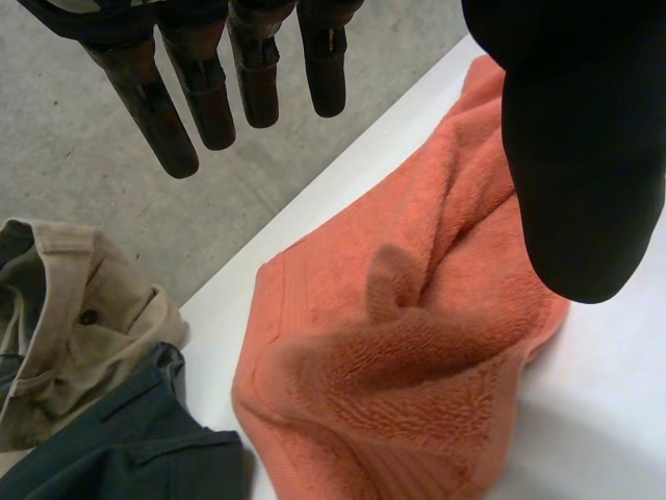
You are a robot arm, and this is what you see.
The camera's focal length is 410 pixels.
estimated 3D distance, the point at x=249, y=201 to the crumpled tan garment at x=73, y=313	35.1 cm.
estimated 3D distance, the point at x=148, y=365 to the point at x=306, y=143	47.5 cm.
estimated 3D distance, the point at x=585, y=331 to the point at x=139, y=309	43.0 cm.
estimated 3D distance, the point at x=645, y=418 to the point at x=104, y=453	23.9 cm.
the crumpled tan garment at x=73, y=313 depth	37.0 cm.
